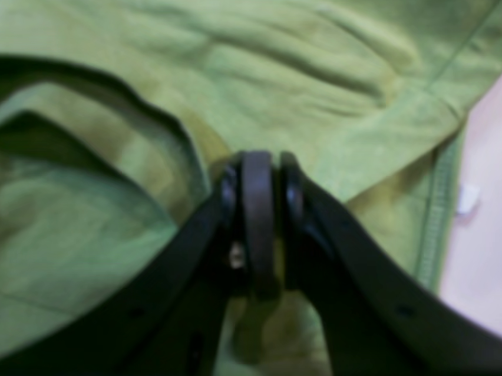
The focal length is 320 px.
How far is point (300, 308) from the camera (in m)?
0.115
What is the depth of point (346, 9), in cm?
11.7
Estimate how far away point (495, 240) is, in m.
0.135
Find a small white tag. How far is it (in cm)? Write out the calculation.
Location: (468, 189)
Edges: (466, 214), (470, 185)
Apparent size = sqrt((470 - 466)^2 + (214 - 185)^2) = 29 px
Real size ≈ 1.2 cm
Depth = focal length * real size / apparent size = 320 * 1.2 / 29 = 13.2 cm
